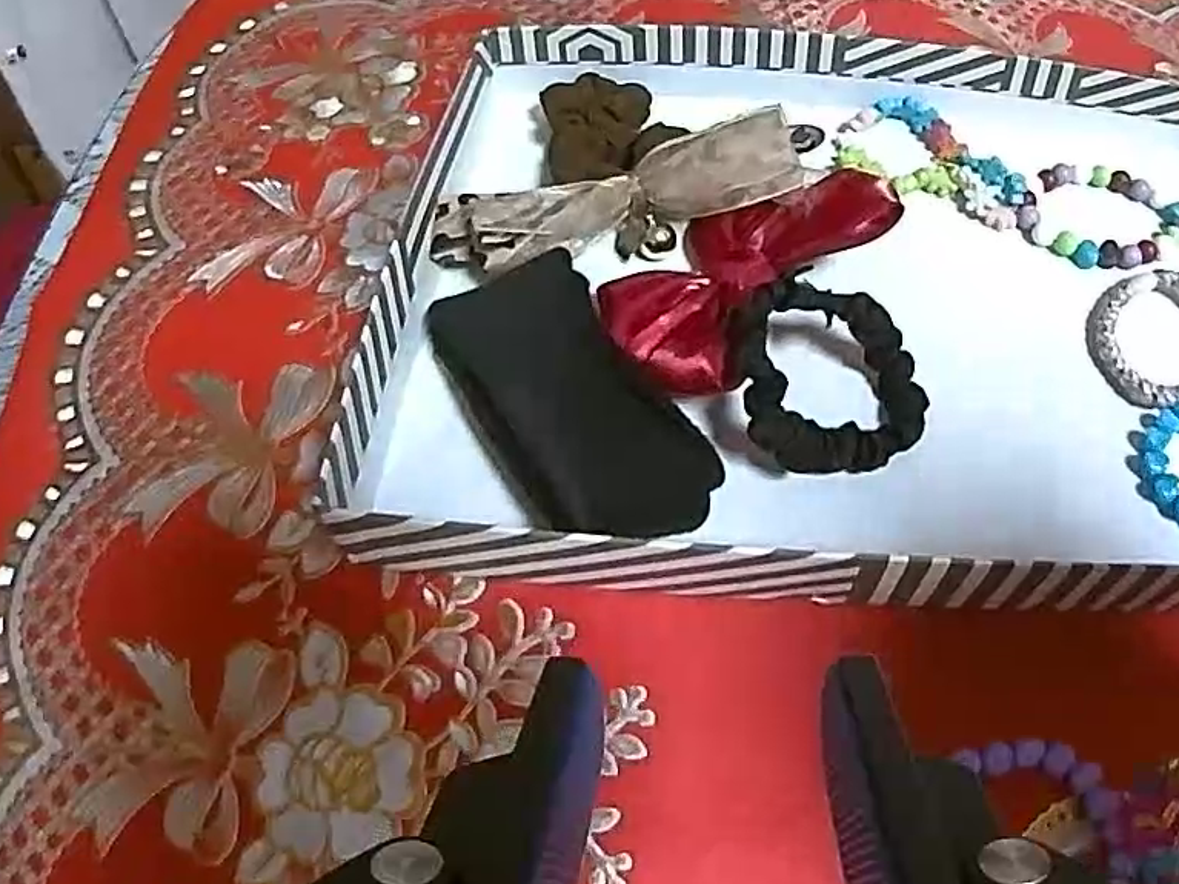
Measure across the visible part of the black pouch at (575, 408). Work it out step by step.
Real size ≈ 4.8 cm
Edge pixels: (500, 465), (632, 365)
Size in the image = √((632 − 500)² + (465 − 365)²) = 166 px
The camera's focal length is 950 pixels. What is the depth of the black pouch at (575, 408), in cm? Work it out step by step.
Distance from the camera = focal length × real size ÷ size in the image = 950 × 4.8 ÷ 166 = 27.5 cm
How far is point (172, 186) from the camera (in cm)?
36.1
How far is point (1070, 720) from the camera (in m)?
0.248
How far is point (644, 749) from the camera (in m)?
0.243
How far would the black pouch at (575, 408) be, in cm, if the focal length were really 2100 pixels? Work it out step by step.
Distance from the camera = focal length × real size ÷ size in the image = 2100 × 4.8 ÷ 166 = 60.7 cm
